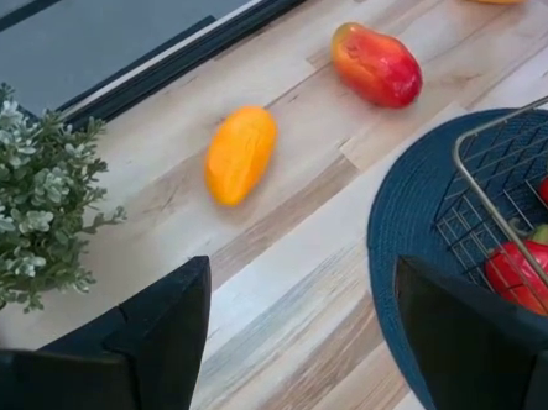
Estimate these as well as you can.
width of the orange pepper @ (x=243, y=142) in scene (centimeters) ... 5.7
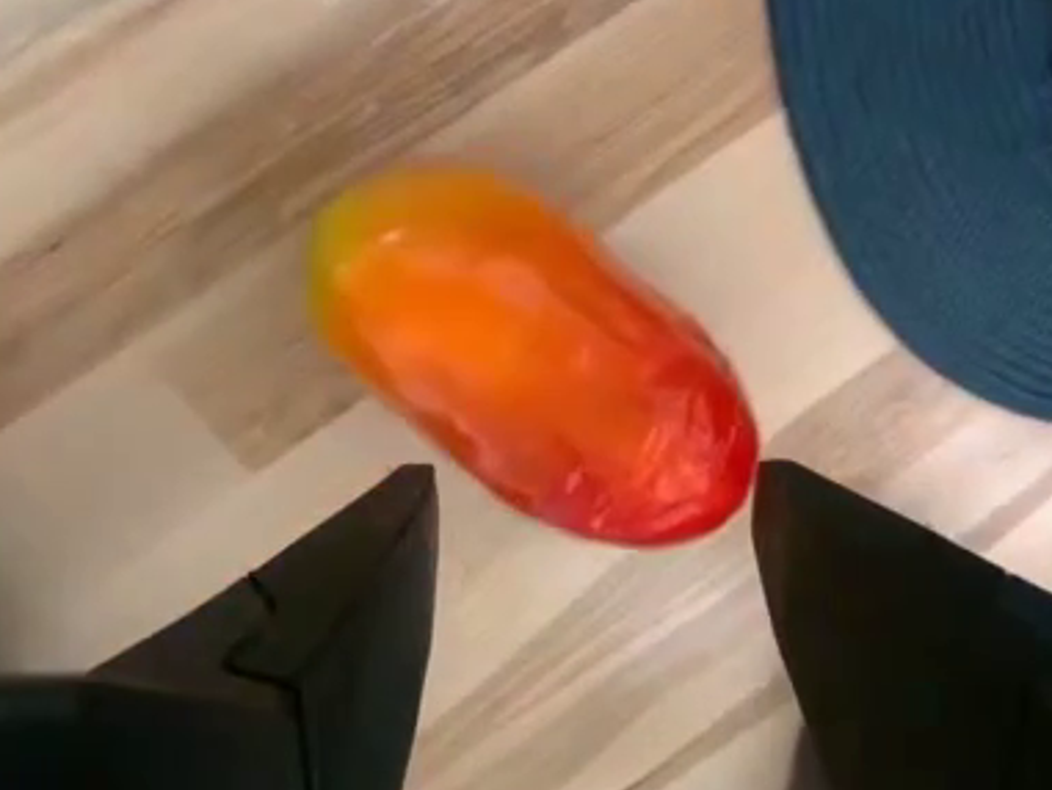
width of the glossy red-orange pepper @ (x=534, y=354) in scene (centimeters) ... 5.0
